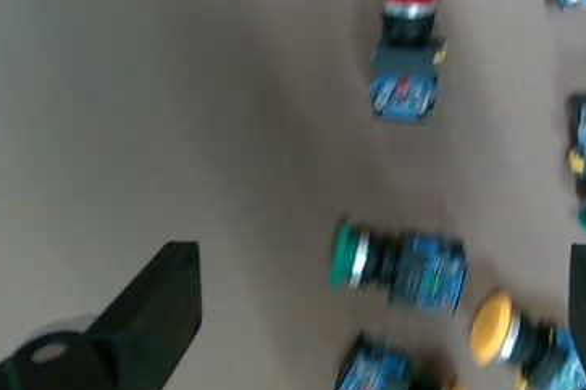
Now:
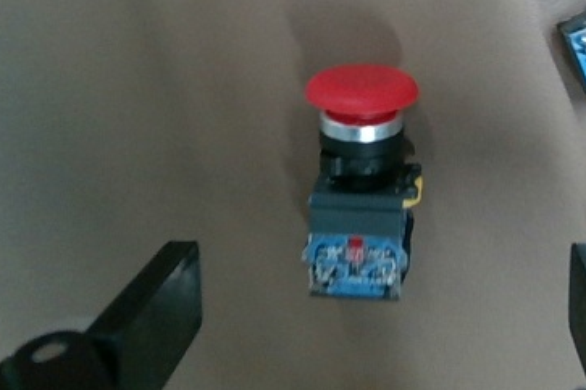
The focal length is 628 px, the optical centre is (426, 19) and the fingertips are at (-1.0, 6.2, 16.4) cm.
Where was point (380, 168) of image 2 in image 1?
[419, 34]
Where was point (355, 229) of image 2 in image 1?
[404, 72]
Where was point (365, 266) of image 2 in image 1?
[407, 100]
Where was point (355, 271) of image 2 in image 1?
[401, 103]
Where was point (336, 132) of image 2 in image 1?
[394, 10]
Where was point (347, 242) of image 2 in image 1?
[398, 80]
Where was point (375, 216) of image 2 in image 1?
[416, 66]
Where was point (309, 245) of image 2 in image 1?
[372, 83]
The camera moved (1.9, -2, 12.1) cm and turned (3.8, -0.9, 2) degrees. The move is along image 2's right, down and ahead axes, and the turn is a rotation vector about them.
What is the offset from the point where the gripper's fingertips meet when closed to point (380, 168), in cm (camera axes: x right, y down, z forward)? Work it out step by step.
In image 1: (419, 34)
Lens distortion: small
Corrected for the turn = (419, 34) rotated by (-3.8, 0.9, -2) degrees = (430, 76)
Shift in y = 76 - 168 = -92 px
Pixels from centre = 76 - 19 = 57 px
Depth = (focal length · move down - pixels from centre · move ahead) / shift = (628 · (-2) - 57 · 12.1) / (-92) = (-1256 - 689.7) / (-92) = -1945.7 / (-92) = 21.1 cm
Right of the camera = (x - centre x) · depth / focal length = (380 - 426) · 21.1 / 628 = -1.5 cm
Down from the camera = (y - centre y) · depth / focal length = (168 - 19) · 21.1 / 628 = 5.0 cm
From the fingertips = (right, down, depth) - fingertips = (-1.5, 5.0, 21.1) - (-1.0, 6.2, 16.4) = (-0.5, -1.2, 4.7) cm
Would the fingertips close on that exact spot? no
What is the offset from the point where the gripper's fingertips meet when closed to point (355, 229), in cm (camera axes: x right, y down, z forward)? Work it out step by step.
In image 1: (404, 72)
Lens distortion: small
Corrected for the turn = (404, 72) rotated by (-3.8, 0.9, -2) degrees = (416, 115)
Shift in y = 115 - 229 = -114 px
Pixels from centre = 115 - 19 = 96 px
Depth = (focal length · move down - pixels from centre · move ahead) / shift = (628 · (-2) - 96 · 12.1) / (-114) = (-1256 - 1161.6) / (-114) = -2417.6 / (-114) = 21.2 cm
Right of the camera = (x - centre x) · depth / focal length = (355 - 426) · 21.2 / 628 = -2.4 cm
Down from the camera = (y - centre y) · depth / focal length = (229 - 19) · 21.2 / 628 = 7.1 cm
From the fingertips = (right, down, depth) - fingertips = (-2.4, 7.1, 21.2) - (-1.0, 6.2, 16.4) = (-1.4, 0.9, 4.8) cm
Would the fingertips close on that exact spot? no
